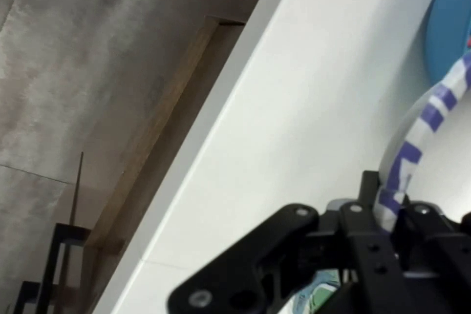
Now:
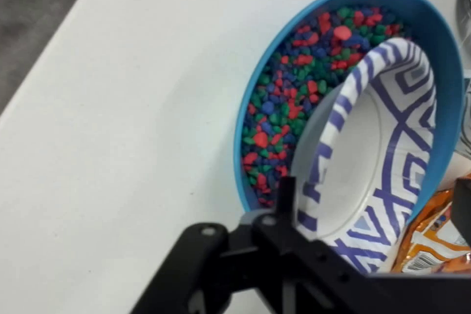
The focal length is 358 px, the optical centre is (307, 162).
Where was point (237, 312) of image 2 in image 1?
hidden
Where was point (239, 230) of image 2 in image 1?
on the gripper
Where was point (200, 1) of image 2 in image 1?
out of view
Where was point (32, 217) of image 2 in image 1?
[277, 116]
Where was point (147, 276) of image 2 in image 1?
[341, 174]
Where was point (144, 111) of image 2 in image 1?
[356, 24]
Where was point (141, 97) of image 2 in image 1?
[355, 11]
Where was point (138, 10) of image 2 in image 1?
out of view
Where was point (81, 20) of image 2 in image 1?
out of view
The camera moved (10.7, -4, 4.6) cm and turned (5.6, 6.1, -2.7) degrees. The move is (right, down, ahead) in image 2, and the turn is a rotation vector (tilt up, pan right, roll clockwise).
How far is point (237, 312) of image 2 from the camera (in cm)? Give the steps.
Same point in image 1: hidden, so can't triangulate
Depth by eye: about 30.7 cm
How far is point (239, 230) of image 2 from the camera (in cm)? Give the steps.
Same point in image 1: it moves with the camera, so can't triangulate
Depth by eye: about 12.3 cm
